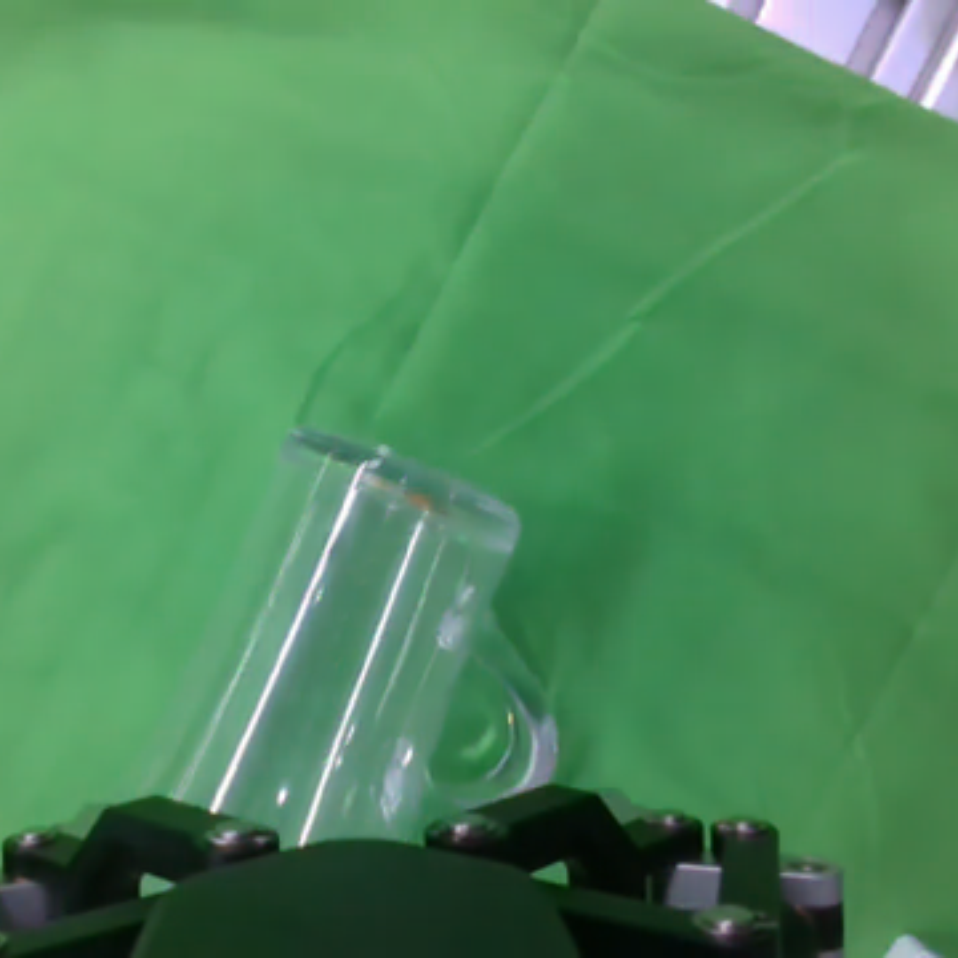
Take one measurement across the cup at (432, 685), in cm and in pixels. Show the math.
Real size ~ 11.3 cm
Endpoints: (223, 601), (554, 734)
Size in pixels = sqrt((554 - 223)**2 + (734 - 601)**2) = 357 px
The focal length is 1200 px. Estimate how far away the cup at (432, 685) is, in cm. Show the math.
Depth = focal length * real size / size in pixels = 1200 * 11.3 / 357 = 38.0 cm
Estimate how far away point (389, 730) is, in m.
0.380
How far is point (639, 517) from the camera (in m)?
0.376
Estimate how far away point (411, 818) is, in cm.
37.9
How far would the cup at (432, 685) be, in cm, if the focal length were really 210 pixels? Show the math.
Depth = focal length * real size / size in pixels = 210 * 11.3 / 357 = 6.6 cm
